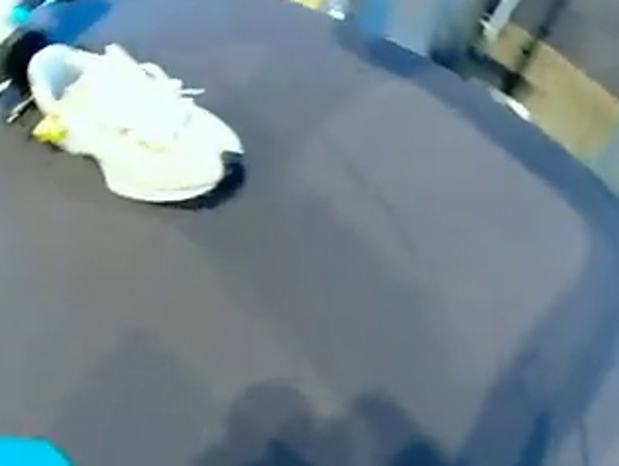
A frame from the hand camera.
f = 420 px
Which is the more faraway one, point <203, 22> or point <132, 168>? -> point <203, 22>
Find the distance between point <8, 417> and point <203, 22>. -> approx. 57.5 cm
How far from the camera would you say point <338, 276> is? -> approx. 38.2 cm
